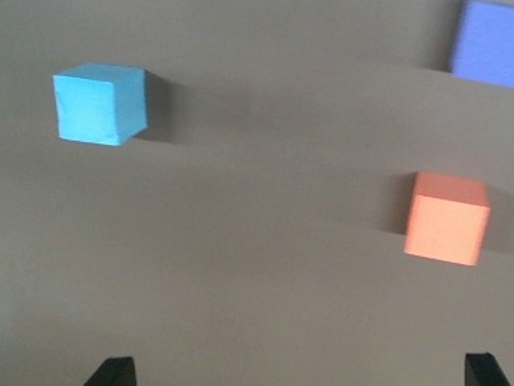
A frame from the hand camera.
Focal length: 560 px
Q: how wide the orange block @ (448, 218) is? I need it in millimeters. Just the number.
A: 69
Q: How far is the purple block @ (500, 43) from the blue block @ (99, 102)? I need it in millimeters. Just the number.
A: 348
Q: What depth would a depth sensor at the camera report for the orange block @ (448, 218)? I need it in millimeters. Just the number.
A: 492
